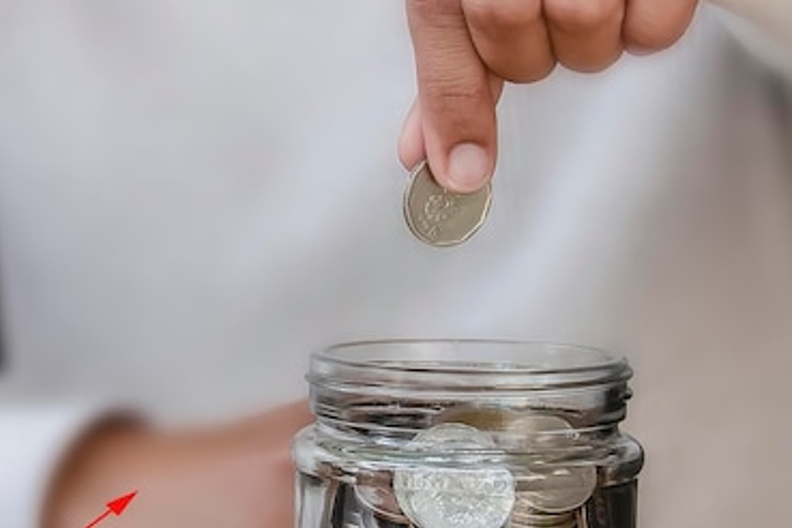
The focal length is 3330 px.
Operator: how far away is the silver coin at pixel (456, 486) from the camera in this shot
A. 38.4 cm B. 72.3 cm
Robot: B.
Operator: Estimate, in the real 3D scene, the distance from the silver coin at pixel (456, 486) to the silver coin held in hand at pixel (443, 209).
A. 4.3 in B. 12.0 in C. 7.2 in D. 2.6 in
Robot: A.
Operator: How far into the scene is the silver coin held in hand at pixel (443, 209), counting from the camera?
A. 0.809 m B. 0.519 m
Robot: A.
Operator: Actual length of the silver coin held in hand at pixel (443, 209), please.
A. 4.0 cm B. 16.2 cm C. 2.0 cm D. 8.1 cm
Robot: C.
